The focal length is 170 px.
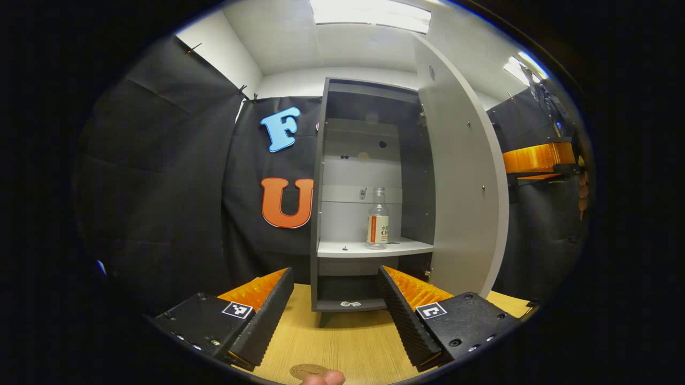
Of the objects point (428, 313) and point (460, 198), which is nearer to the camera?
point (428, 313)

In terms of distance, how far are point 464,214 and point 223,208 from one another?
108.0 centimetres

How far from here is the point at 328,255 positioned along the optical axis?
15.39 inches

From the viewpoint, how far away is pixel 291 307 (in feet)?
1.748

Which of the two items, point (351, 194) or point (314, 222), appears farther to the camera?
point (351, 194)

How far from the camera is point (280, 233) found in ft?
2.748

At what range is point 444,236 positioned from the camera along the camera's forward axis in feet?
1.254

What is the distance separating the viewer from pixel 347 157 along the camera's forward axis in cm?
70.6

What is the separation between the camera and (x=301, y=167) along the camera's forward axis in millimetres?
911

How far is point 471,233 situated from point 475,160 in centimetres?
18.5

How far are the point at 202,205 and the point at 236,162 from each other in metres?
0.344

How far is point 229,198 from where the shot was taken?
0.826 metres

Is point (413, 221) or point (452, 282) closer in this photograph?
point (452, 282)

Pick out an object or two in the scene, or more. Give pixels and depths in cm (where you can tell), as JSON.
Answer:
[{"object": "wooden table", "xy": [348, 342]}, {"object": "lone grey cabinet", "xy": [370, 176], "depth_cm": 70.2}]

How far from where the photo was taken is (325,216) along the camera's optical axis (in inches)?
26.77

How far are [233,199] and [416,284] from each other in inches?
38.57

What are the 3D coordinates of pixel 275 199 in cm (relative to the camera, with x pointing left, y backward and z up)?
(34.5, -86.5, -3.5)

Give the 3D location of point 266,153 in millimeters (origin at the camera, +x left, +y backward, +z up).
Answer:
(442, -930, 277)
